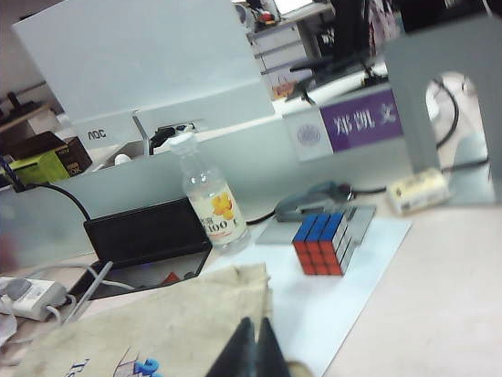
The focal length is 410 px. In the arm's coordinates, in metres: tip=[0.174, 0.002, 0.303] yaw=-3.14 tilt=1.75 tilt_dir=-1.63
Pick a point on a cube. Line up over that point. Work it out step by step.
Cube: pixel (320, 243)
Going straight down, the gripper lands: below the image
Gap right in the image ≈ -0.035 m
Gap up in the image ≈ 0.382 m
Image right, in the arm's axes = (cos(yaw), sin(yaw)) = (cos(-3.14), sin(-3.14)) = (-1.000, -0.002)
Image up, in the arm's axes = (-sin(yaw), cos(yaw)) = (0.002, -1.000)
Move = gap right * image right + gap up * image up = -0.035 * (-1.000, -0.002) + 0.382 * (0.002, -1.000) = (0.036, -0.382) m
Target = tip + move = (0.174, 0.002) + (0.036, -0.382) = (0.210, -0.380) m
Distance to move = sqrt(0.036^2 + (-0.382)^2) = 0.384 m
Lined up before the move (within 0.02 m)? 0.384 >= 0.02, so no
